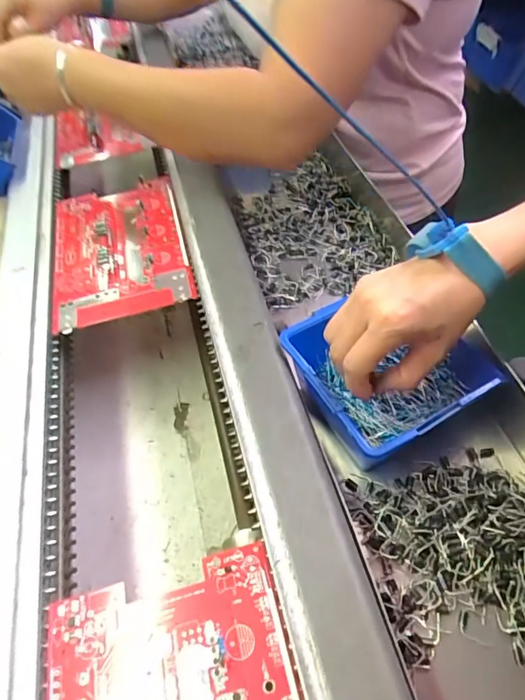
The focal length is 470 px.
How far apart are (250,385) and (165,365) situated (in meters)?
0.189

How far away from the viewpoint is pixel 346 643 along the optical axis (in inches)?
9.28

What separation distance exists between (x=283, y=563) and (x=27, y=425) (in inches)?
8.18

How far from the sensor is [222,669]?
0.807 ft

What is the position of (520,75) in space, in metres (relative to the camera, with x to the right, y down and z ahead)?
(0.955, -1.018, 1.732)

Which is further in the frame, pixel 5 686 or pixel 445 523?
pixel 445 523

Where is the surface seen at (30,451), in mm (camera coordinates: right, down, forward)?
(-162, 71, 328)

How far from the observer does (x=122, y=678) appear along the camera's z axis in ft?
0.812

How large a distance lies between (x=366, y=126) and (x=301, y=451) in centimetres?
45.8

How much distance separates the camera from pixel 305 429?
1.030ft

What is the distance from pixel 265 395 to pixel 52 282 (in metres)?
0.252

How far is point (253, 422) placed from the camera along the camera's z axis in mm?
324

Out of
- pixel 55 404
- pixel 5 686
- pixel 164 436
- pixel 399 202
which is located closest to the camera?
pixel 5 686

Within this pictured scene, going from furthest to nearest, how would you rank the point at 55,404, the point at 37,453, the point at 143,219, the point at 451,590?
the point at 143,219 > the point at 55,404 > the point at 37,453 > the point at 451,590

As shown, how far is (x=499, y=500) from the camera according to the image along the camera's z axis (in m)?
0.320

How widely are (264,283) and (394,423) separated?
199 mm

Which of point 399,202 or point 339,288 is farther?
point 399,202

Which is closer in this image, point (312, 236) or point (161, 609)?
point (161, 609)

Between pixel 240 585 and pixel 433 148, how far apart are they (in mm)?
602

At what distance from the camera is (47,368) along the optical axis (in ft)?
1.236

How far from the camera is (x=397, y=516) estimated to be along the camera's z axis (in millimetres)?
321

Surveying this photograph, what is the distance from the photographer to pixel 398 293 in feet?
0.962

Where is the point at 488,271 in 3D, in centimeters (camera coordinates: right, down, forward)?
(14.3, -5.0, 29.6)
